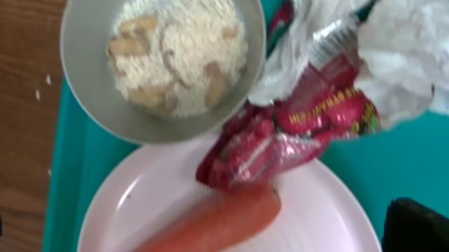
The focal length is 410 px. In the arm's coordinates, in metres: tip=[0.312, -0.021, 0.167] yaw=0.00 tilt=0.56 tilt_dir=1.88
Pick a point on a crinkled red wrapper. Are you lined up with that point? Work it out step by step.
Crinkled red wrapper: at (276, 136)
Spot straight below the gripper: (231, 154)
Gap right in the image: about 0.022 m
Gap up in the image: about 0.009 m
Image right, in the arm's axes = (cos(yaw), sin(yaw)) = (cos(0.00), sin(0.00)) = (1.000, 0.000)
Image up, in the arm's axes = (-sin(yaw), cos(yaw)) = (0.000, 1.000)
Move = gap right * image right + gap up * image up = 0.022 * (1.000, 0.000) + 0.009 * (0.000, 1.000) = (0.022, 0.009) m
New position = tip + move = (0.312, -0.021) + (0.022, 0.009) = (0.334, -0.012) m
Length of the move = sqrt(0.022^2 + 0.009^2) = 0.024 m
Lined up (within 0.02 m)? 0.024 >= 0.02, so no
